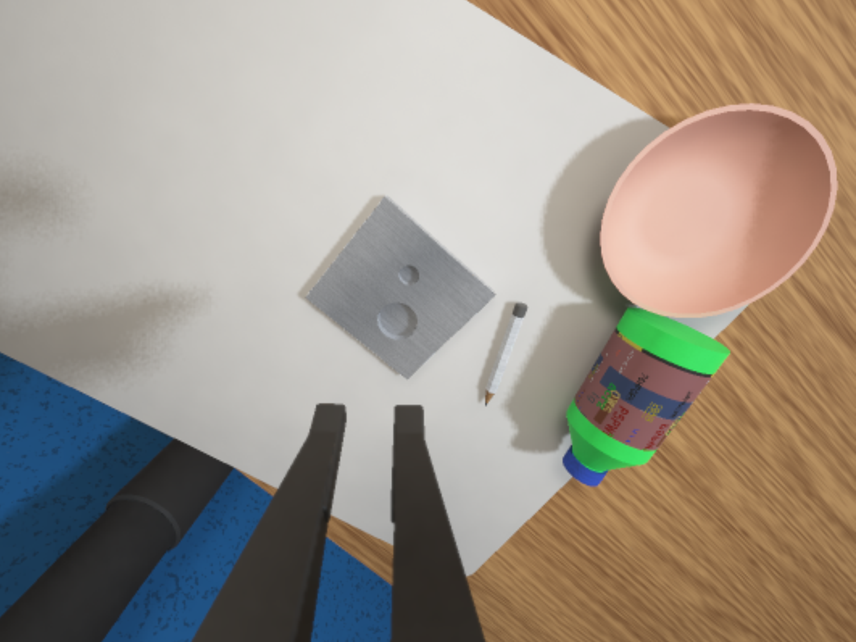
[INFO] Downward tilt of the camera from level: 67°
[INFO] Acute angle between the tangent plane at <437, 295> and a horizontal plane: 0°
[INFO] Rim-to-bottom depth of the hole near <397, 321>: 0.8cm
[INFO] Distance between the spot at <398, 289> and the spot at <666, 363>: 17.9cm
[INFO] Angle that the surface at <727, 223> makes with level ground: 1°
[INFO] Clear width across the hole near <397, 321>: 3.2cm
